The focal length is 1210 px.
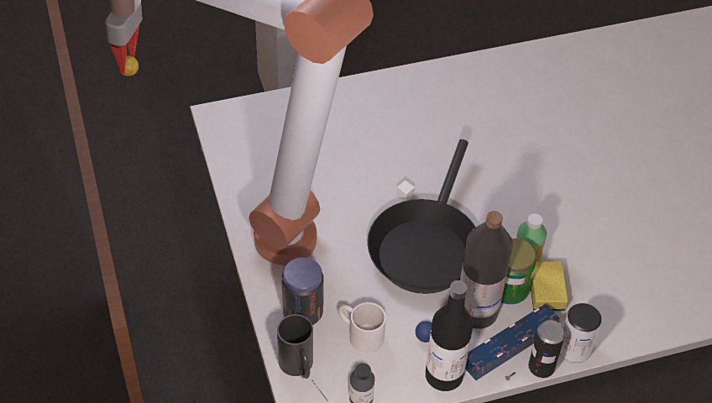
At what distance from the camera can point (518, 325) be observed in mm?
2403

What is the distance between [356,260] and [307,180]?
28.0 cm

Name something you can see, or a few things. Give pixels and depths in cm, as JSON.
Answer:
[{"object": "bottle", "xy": [486, 269], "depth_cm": 228.3}]

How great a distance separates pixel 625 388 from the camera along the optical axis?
3.180m

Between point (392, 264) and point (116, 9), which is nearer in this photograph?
point (116, 9)

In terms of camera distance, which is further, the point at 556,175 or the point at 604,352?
the point at 556,175

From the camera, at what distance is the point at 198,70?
3.871 m

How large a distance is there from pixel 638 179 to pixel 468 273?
1.954ft

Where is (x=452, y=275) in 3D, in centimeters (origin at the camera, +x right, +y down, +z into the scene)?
(20.1, 15.5, 252.0)

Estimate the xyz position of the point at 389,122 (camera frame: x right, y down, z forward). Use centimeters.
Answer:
(7.7, -18.2, 279.2)

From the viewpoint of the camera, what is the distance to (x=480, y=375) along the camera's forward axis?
2363 mm

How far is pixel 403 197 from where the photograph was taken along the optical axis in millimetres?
2640

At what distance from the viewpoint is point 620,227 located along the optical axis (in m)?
2.619

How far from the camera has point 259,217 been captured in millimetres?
2456

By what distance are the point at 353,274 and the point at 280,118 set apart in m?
0.469

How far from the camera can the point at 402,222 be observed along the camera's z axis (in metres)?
2.601

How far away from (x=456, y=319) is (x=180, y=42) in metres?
2.056

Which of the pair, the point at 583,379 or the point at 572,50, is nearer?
the point at 572,50
